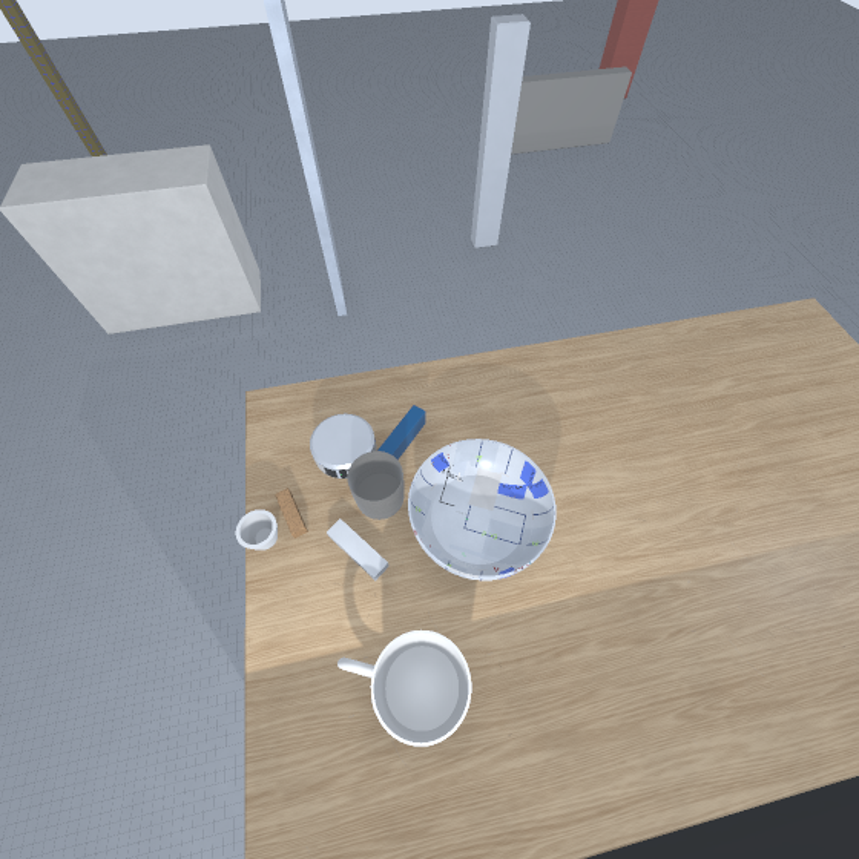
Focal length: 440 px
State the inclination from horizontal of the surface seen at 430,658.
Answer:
1 deg.
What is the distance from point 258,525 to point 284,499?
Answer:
0.043m.
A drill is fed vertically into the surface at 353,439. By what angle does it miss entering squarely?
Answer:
0 deg.
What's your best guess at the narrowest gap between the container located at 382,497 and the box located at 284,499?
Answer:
0.067m.
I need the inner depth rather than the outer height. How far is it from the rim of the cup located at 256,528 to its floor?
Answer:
0.031m.
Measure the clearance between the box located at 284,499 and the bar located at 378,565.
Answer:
0.026m.
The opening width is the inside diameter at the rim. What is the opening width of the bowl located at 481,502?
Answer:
0.166m.
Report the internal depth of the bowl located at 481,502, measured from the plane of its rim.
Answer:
0.048m.
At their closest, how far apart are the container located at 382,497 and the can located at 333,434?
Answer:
0.010m.
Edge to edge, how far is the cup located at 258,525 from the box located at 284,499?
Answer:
0.011m.
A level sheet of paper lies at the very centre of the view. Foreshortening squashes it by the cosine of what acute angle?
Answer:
31 deg.
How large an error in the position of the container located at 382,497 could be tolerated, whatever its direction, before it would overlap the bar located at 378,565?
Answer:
0.025m.
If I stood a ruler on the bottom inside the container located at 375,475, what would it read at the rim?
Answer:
0.056m.
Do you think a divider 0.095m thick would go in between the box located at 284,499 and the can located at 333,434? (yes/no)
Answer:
No.
